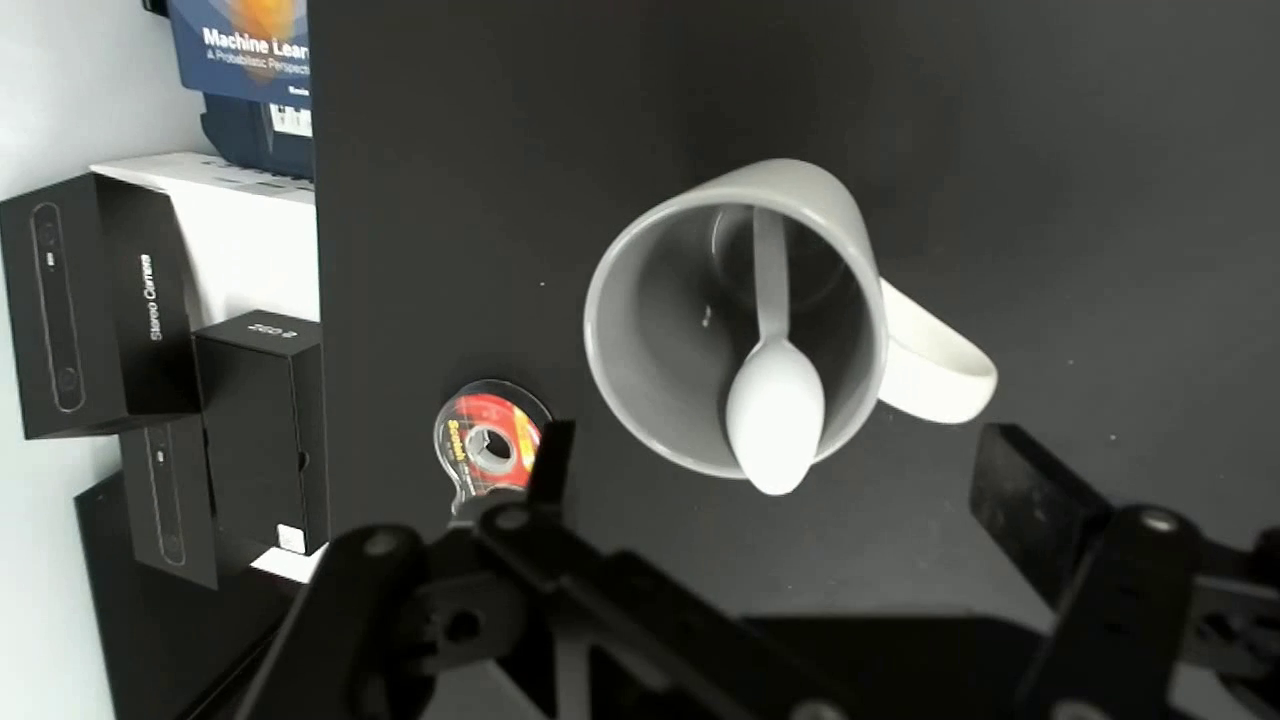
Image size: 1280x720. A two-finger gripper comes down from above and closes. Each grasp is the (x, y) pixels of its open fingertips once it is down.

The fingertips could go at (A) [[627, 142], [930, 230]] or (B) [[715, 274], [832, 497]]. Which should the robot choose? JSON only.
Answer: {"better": "B", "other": "slips"}

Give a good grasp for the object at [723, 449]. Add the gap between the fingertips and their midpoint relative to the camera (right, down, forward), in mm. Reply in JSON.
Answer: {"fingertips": [[618, 225], [909, 292]], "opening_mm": 90, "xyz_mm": [35, -32, 222]}

